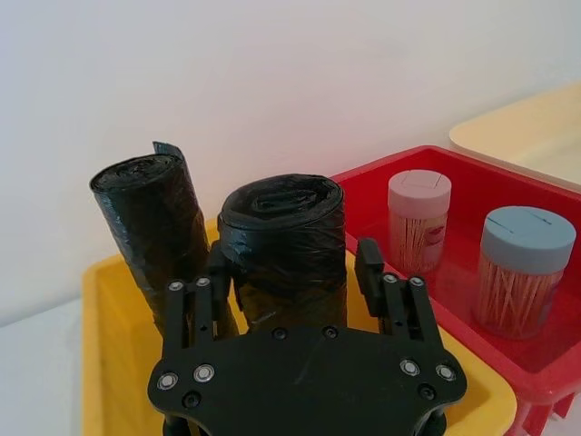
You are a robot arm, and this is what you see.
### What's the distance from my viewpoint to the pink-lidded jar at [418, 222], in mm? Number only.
306

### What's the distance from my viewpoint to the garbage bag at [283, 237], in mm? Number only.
147

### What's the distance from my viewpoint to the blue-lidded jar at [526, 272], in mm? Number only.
229

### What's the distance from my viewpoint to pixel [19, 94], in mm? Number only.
278

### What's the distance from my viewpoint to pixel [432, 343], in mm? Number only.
131

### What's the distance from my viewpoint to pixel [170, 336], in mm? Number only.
131

